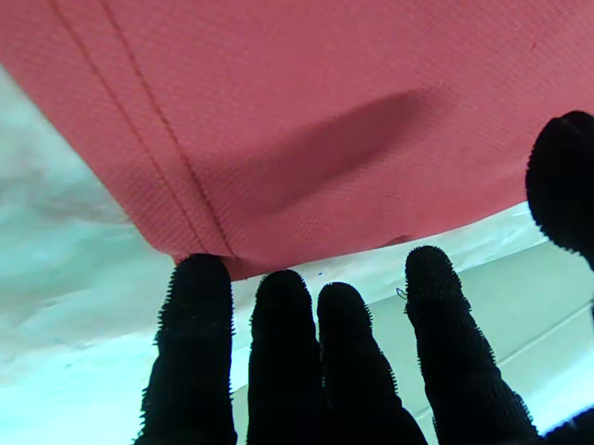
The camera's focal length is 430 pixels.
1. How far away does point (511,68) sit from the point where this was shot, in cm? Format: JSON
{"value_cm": 12}
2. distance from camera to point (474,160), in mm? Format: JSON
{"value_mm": 154}
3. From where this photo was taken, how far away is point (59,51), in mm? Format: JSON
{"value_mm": 84}
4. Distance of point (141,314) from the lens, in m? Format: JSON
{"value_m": 0.18}
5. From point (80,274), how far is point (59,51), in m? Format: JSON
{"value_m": 0.08}
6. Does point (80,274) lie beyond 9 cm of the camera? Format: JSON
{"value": true}
